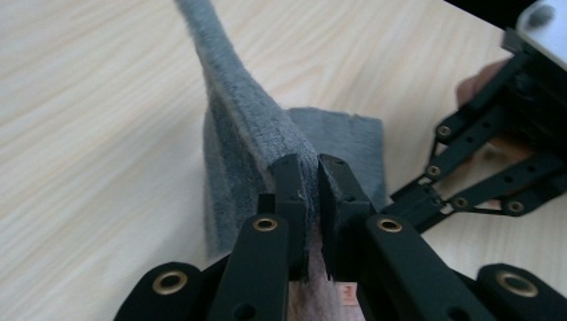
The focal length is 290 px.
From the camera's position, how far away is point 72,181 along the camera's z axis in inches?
6.68

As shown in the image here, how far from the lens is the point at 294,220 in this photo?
0.258 feet

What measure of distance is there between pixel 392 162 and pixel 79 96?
228 mm

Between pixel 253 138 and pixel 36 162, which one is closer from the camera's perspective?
pixel 253 138

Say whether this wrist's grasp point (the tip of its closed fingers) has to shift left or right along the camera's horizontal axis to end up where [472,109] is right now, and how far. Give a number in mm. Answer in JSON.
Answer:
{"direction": "right", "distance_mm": 90}

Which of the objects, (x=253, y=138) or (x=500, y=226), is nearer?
(x=253, y=138)

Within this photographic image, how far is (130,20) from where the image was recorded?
0.243m

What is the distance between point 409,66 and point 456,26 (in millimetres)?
112

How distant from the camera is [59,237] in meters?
0.154

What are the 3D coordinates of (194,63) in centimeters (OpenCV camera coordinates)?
(-7.1, -7.8, 23.2)

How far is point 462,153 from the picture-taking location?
0.152 meters

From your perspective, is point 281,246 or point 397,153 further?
point 397,153

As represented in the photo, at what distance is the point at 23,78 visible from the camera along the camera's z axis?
0.197 metres

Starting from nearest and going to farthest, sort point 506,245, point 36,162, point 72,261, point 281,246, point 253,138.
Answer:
point 281,246
point 253,138
point 72,261
point 36,162
point 506,245

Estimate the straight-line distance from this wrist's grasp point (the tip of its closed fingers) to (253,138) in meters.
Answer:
0.027

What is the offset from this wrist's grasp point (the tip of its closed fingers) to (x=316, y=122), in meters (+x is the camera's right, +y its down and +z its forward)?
(0.015, -0.037, 0.109)

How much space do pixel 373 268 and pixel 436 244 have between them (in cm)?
15.0

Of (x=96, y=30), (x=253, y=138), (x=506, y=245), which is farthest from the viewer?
(x=96, y=30)

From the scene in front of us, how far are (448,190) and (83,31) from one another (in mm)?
307

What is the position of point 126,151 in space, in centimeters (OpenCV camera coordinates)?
(-10.0, -0.6, 18.4)

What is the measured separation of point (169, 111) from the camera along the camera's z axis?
20.5 centimetres

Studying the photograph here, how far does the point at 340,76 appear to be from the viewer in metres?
0.255

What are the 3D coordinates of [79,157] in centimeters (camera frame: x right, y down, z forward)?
(-12.6, -0.2, 17.7)

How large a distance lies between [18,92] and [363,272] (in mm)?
240

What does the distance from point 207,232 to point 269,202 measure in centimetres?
9.4

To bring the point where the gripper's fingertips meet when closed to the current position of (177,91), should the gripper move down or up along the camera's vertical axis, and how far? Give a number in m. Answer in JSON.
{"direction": "up", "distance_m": 0.059}

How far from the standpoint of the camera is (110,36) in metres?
0.230
